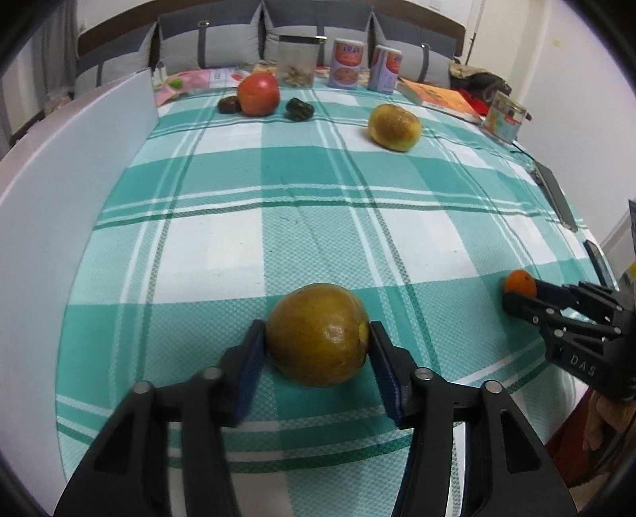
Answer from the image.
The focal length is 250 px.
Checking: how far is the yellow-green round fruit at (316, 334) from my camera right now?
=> 0.090 m
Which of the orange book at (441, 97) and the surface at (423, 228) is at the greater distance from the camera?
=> the orange book at (441, 97)
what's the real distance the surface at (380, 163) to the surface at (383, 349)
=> 0.217 m
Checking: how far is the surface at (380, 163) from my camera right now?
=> 0.246 m
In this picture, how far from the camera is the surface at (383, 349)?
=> 0.090 m
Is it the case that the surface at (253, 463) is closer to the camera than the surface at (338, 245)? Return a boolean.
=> true
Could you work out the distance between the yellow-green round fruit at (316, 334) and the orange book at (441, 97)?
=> 0.667 m
